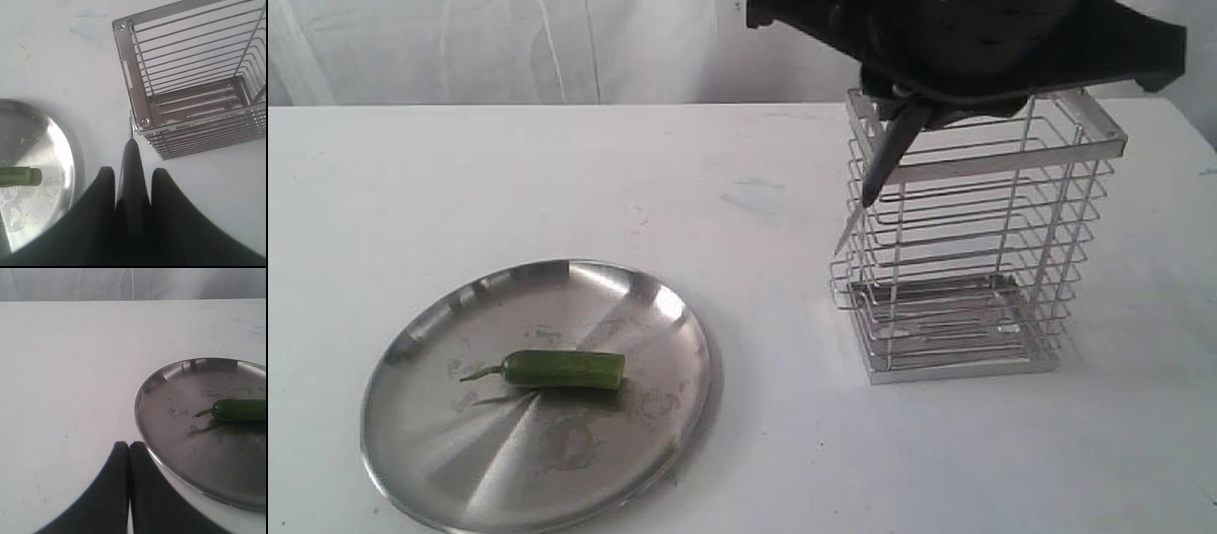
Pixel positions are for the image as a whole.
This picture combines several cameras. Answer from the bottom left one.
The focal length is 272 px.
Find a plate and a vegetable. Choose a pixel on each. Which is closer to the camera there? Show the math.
Plate: at (171, 473), depth: about 27.9 cm
Vegetable: at (248, 410), depth: about 33.2 cm
Comparison: 27.9 < 33.2
Answer: plate
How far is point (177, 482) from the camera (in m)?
0.27
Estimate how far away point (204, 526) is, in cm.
6.1
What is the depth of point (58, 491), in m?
0.26
